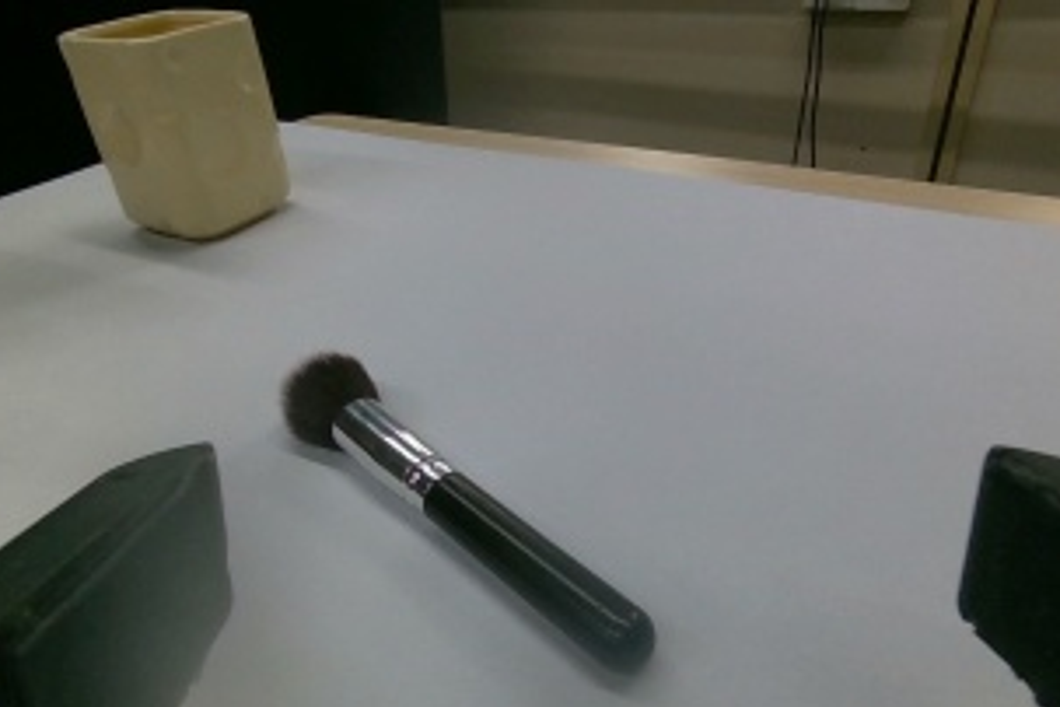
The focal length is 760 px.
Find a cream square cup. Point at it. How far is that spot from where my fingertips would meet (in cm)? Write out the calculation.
Where the fingertips would meet: pixel (583, 463), depth ≈ 11.2 cm
Cream square cup: pixel (166, 64), depth ≈ 38.2 cm
Forward = object depth - fingertip depth = 38.2 - 11.2 = 27.0 cm
Right of the fingertips ≈ -18.9 cm
Down from the fingertips ≈ -18.5 cm
Total distance = sqrt(forward^2 + right^2 + down^2) = sqrt(27.0^2 + (-18.9)^2 + (-18.5)^2) = 37.8 cm
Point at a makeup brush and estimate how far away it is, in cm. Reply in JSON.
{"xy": [337, 414], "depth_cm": 25.6}
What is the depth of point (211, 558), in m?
0.08
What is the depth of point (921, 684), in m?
0.18
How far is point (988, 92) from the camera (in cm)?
126.7
